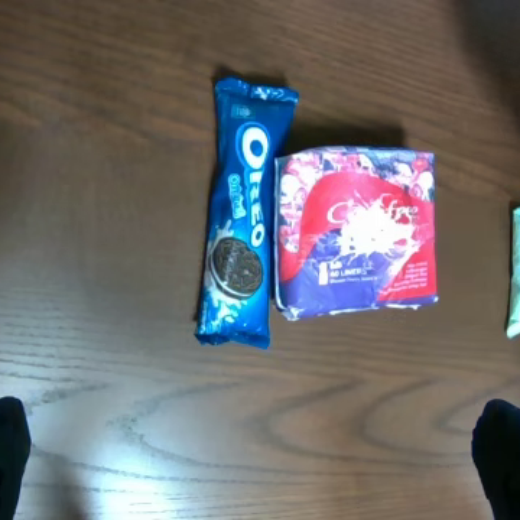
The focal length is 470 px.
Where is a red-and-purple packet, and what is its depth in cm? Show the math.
Pixel: (354, 192)
Endpoints: (354, 147), (356, 309)
Apparent span = √((356 − 354)² + (309 − 147)²) = 162 px
True span ≈ 11.9 cm
Distance from the camera = focal length × true span / apparent span = 470 × 11.9 / 162 = 34.5 cm
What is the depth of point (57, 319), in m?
0.333
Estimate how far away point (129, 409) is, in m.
0.357
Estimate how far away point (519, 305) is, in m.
0.464
